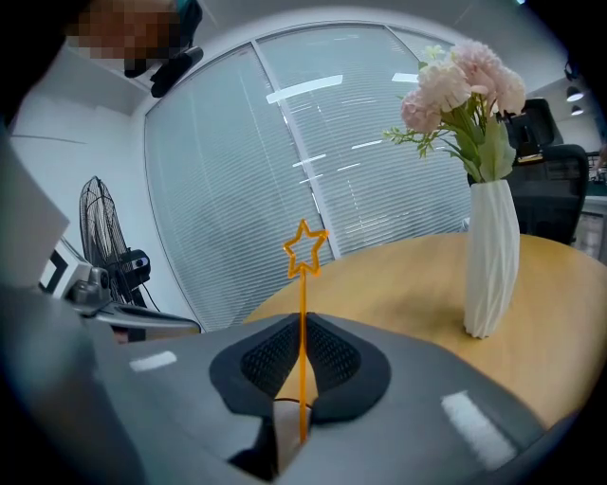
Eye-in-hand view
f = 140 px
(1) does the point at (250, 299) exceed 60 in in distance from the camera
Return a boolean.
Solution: false
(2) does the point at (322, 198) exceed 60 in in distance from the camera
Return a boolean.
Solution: false
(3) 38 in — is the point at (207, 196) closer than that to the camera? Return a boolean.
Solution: true
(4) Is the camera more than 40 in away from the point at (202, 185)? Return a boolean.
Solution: false
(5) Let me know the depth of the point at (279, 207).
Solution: 27 in
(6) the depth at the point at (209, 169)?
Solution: 27 in
